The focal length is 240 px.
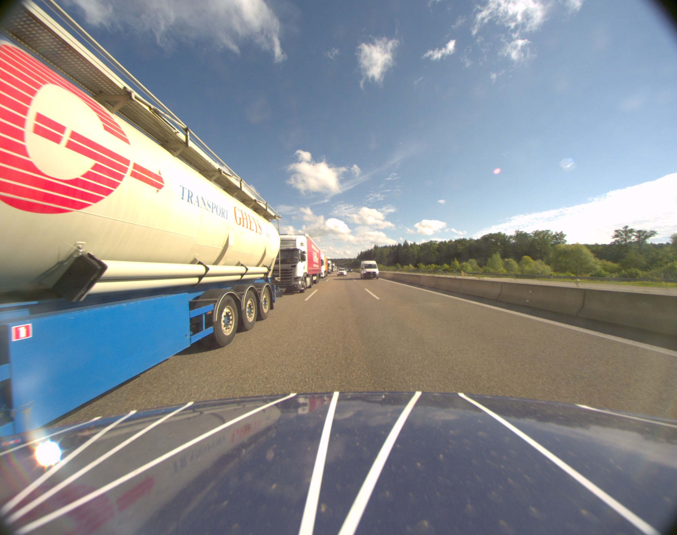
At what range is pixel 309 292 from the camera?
1679cm

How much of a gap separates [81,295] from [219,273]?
2.84 metres

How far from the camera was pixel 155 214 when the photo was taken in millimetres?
3033

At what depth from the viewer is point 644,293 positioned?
1655 centimetres

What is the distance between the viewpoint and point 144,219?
113 inches

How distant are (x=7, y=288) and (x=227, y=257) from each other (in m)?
3.33

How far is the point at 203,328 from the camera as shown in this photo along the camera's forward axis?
4222 millimetres

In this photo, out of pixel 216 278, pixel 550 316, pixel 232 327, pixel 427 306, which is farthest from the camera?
pixel 427 306

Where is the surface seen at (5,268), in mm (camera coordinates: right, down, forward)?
(-2563, 11, 1845)

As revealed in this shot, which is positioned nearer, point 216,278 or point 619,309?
point 216,278

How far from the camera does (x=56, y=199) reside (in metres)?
1.98

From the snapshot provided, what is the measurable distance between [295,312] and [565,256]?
61683 millimetres

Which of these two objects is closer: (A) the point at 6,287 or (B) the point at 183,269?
(A) the point at 6,287

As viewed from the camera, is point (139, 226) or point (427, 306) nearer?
point (139, 226)

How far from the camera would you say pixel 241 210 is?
22.0 feet

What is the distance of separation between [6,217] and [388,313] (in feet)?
28.2

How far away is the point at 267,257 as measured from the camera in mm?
7986

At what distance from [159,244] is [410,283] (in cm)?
2213

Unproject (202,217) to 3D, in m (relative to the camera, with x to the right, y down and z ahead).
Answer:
(-2.29, -0.84, 4.07)

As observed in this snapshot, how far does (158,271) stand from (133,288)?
70 cm

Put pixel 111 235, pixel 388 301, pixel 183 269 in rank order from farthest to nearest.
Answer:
pixel 388 301 → pixel 183 269 → pixel 111 235

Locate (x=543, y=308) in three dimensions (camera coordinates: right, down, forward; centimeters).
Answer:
(683, 139, 814)

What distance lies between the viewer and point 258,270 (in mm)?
7559
